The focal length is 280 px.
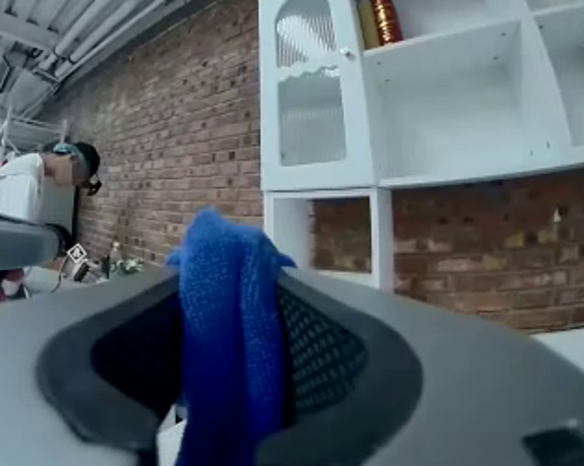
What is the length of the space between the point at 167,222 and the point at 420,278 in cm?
120.3

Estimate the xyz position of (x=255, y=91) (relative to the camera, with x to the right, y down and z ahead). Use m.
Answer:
(-0.147, -0.610, 1.104)

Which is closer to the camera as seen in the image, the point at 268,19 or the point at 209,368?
the point at 209,368

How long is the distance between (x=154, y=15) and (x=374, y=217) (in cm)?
202.7

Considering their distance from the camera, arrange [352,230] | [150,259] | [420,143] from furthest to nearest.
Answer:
[150,259] > [352,230] > [420,143]

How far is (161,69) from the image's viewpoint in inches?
55.84

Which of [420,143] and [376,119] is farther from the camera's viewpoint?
[420,143]

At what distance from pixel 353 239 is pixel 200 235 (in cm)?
91.9

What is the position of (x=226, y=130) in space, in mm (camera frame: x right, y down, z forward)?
(-298, -462, 1198)

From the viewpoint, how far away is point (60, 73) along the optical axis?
190.7 centimetres

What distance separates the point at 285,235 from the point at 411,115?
0.519 metres

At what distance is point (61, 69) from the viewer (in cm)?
186.1

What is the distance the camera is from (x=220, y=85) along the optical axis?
47.09 inches

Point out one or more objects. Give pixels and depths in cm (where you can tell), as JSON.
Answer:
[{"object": "blue cloth", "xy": [230, 394]}, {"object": "copper can", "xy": [379, 8], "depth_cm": 61.2}]

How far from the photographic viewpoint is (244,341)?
0.100 metres

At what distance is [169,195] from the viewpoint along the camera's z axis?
1.415m

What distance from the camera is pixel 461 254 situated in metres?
0.839

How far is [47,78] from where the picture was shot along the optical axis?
2019 mm
